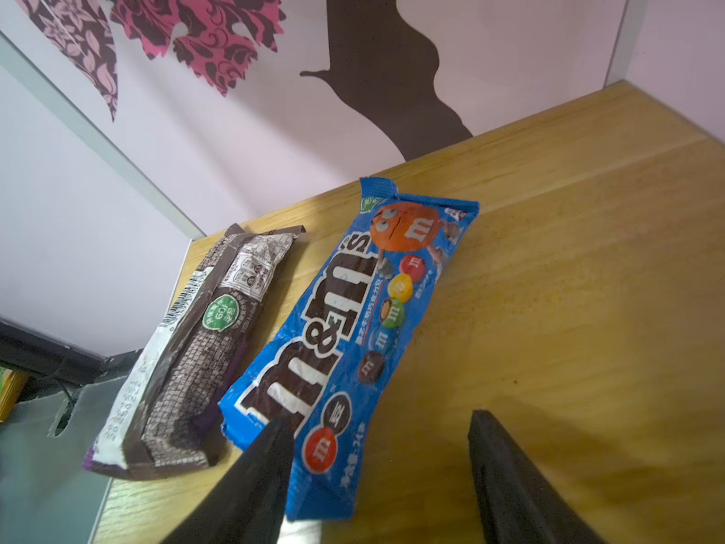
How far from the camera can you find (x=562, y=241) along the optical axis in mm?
124

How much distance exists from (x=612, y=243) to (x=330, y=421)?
0.411ft

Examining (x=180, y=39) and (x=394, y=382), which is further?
(x=180, y=39)

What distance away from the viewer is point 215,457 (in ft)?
0.415

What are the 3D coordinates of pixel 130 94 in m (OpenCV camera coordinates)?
(-0.140, -0.100, 0.187)

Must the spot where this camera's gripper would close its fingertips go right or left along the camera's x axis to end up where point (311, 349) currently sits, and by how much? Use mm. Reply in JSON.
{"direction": "left", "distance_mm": 23}

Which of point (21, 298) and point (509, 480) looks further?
point (21, 298)

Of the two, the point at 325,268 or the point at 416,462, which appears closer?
the point at 416,462

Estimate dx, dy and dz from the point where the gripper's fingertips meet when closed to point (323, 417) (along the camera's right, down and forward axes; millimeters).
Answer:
(-17, -2, 7)

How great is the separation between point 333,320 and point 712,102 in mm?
305

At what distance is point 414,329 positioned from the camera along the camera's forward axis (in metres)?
0.115

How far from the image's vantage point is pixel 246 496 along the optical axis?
6.9cm

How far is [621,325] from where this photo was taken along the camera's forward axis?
0.101m

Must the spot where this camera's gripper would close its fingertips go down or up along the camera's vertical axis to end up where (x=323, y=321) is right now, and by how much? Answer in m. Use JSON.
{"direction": "up", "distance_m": 0.029}

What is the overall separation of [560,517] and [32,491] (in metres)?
0.530

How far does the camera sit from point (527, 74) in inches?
7.16

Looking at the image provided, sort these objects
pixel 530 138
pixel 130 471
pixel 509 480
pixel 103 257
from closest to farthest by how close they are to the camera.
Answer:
pixel 509 480, pixel 130 471, pixel 530 138, pixel 103 257

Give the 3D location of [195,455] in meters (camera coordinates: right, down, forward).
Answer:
(-0.063, 0.065, 0.121)

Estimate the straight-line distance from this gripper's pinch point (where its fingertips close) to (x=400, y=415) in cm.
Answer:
1.8

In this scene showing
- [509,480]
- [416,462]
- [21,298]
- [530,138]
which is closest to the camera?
[509,480]

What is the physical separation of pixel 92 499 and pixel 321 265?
0.367 meters

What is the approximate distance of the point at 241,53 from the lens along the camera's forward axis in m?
0.173

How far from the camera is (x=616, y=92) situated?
0.517ft

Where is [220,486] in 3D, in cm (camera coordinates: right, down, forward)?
(-3.0, 4.3, 6.9)

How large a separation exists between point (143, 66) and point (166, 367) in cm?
16.0

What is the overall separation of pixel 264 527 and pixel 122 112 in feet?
0.752

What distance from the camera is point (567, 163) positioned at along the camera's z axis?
0.473 ft
